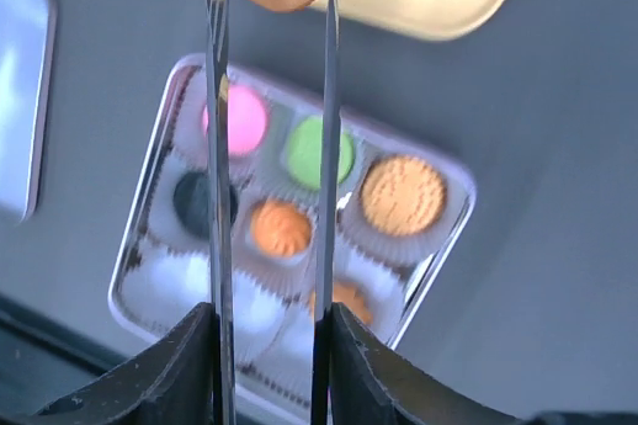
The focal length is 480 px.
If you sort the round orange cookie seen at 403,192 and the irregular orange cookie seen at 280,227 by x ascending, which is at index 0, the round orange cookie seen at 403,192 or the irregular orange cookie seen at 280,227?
the irregular orange cookie
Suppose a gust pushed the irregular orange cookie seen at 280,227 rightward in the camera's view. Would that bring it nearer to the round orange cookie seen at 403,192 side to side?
yes
